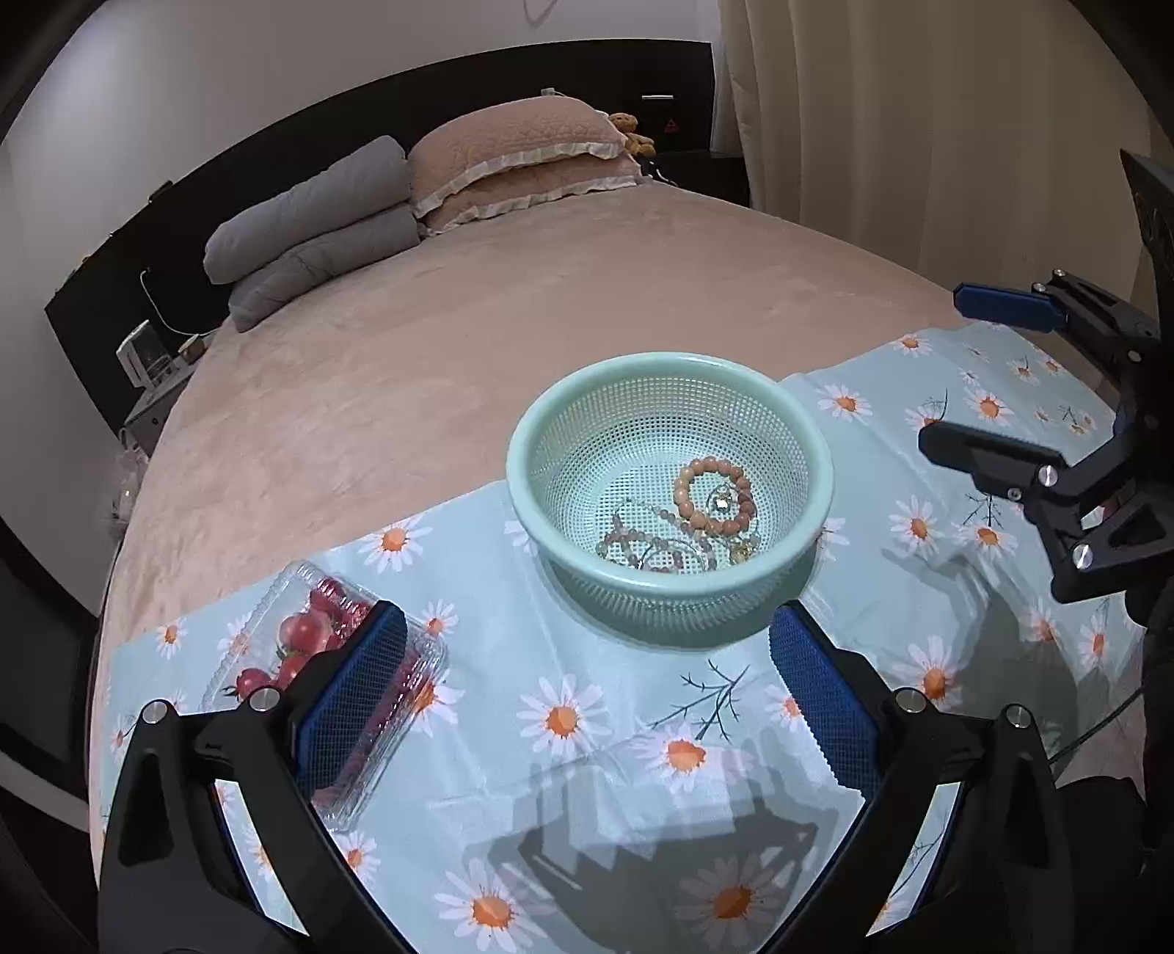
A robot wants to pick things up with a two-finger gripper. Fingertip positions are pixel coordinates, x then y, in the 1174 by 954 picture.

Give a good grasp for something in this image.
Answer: [[580, 623], [627, 564]]

